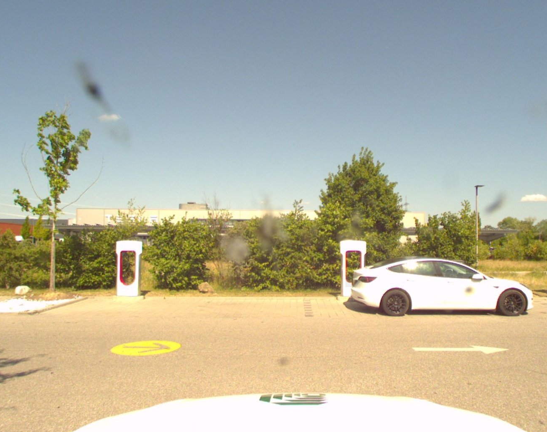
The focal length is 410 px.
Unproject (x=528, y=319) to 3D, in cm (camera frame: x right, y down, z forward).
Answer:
(591, 236, 906)

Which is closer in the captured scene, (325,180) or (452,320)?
(452,320)

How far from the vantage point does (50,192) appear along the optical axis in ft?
43.1

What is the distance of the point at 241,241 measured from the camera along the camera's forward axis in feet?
49.8

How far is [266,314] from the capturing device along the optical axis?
398 inches

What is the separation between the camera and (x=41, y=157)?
521 inches

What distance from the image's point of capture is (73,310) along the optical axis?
1073 cm

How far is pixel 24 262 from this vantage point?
15.5m

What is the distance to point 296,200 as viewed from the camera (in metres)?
34.6

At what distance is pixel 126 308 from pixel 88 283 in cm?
491

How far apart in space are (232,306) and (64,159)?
8381mm

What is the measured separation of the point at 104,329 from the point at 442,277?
25.4ft

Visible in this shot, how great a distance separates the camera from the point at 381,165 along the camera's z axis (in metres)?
17.8

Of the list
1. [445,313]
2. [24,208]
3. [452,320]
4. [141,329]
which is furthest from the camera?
[24,208]

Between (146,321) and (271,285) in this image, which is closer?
(146,321)

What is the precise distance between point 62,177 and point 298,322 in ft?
31.1

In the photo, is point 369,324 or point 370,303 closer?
point 369,324

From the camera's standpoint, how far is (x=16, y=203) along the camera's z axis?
13.5 metres

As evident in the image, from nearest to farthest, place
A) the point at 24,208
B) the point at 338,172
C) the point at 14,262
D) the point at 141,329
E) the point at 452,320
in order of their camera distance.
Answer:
1. the point at 141,329
2. the point at 452,320
3. the point at 24,208
4. the point at 14,262
5. the point at 338,172

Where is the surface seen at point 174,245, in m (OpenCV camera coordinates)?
(-3.74, 1.15, 15.69)

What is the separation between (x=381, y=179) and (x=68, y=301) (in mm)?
12401

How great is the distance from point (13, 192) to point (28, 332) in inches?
294

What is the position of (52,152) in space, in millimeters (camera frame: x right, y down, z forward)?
(-7328, -2042, 13957)
